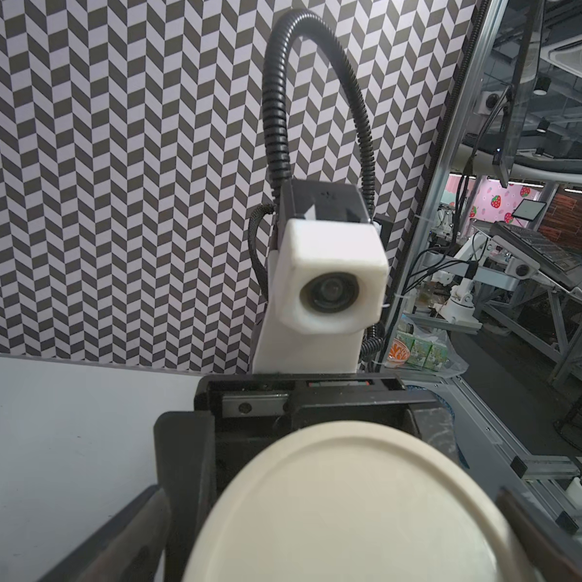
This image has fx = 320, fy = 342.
claw tip to the lid at (350, 502) distance ... 1.7 cm
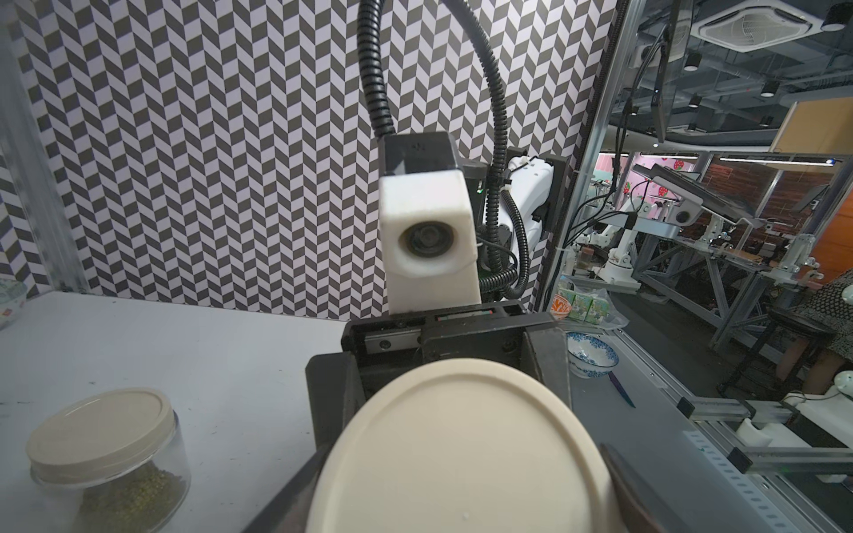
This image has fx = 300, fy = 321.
claw tip to the lid at (466, 452) distance ... 2.2 cm
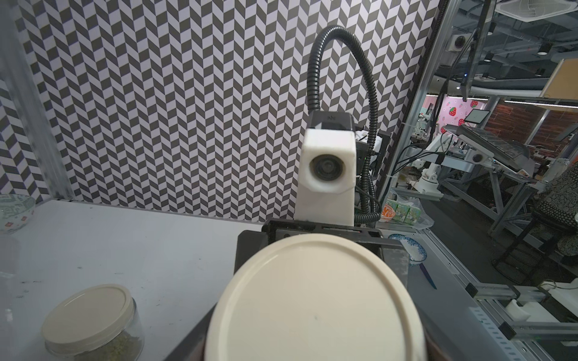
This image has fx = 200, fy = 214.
claw tip to the lid at (314, 301) distance ... 2.6 cm
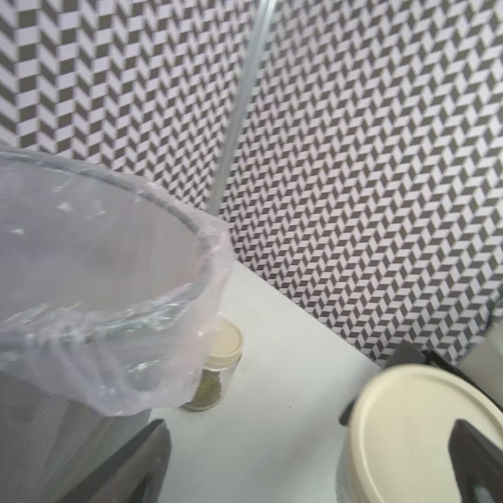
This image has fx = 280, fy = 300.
claw tip to the lid at (226, 353) distance ... 29.9 cm
